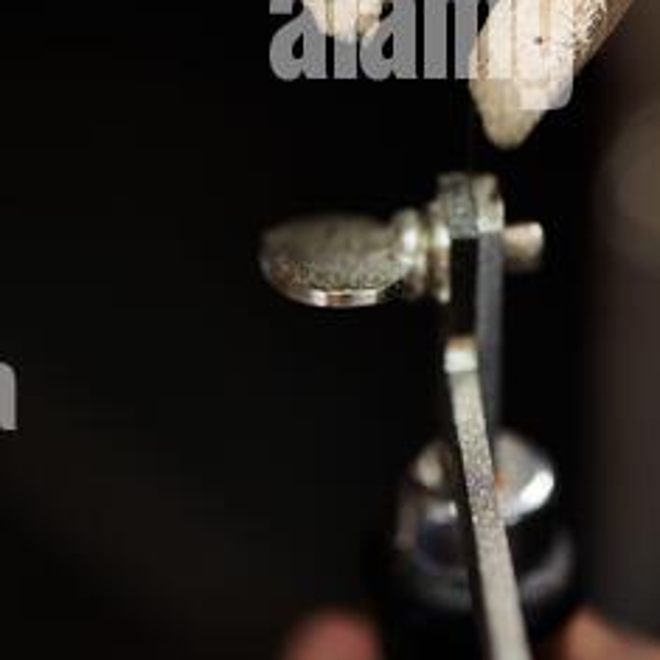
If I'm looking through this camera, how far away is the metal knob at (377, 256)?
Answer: 25.0 cm
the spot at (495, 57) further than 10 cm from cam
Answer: yes
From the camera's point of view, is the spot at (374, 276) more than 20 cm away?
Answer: yes
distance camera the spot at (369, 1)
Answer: 24.7 cm
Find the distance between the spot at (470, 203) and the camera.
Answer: 25.2 cm
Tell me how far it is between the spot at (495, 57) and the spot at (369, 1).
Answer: 1.9 cm
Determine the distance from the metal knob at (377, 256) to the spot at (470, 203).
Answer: 1.1 cm
